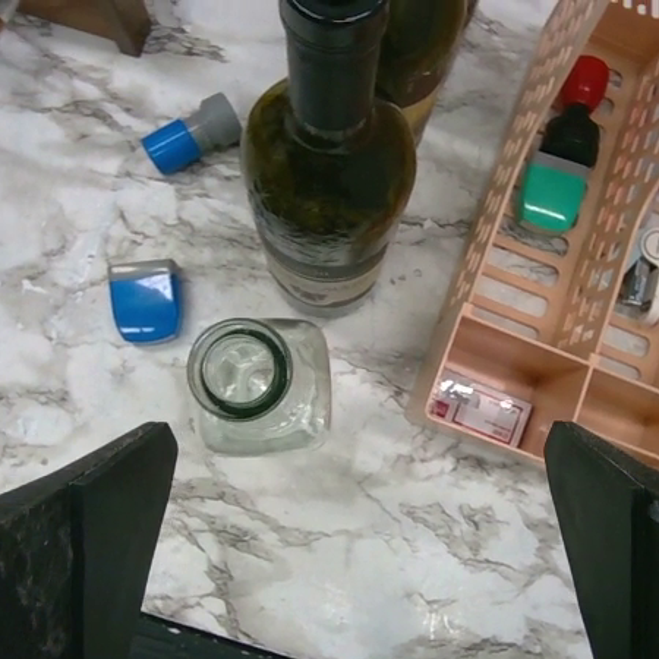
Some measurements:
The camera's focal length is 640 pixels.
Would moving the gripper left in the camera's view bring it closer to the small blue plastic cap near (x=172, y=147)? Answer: Yes.
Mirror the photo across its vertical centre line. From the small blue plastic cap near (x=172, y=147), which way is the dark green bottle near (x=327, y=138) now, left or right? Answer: Left.
